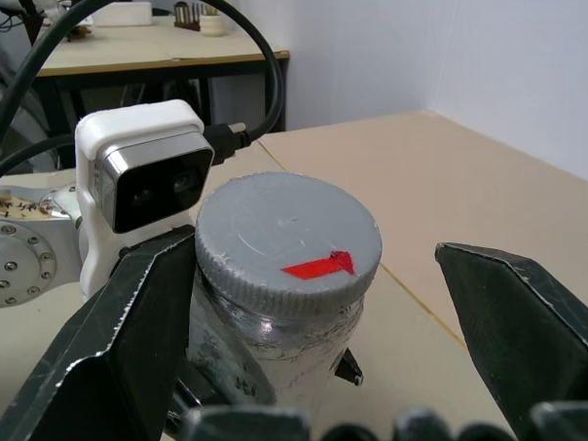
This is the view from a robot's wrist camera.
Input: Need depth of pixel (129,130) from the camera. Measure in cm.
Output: 13.6
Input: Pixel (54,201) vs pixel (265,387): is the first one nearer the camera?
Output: no
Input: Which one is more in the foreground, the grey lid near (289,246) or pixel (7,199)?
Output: grey lid near (289,246)
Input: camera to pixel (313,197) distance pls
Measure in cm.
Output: 10.8
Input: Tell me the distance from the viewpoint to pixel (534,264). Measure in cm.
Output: 7.4
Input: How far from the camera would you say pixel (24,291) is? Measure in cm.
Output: 19.5
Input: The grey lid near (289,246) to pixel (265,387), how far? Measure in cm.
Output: 4.4
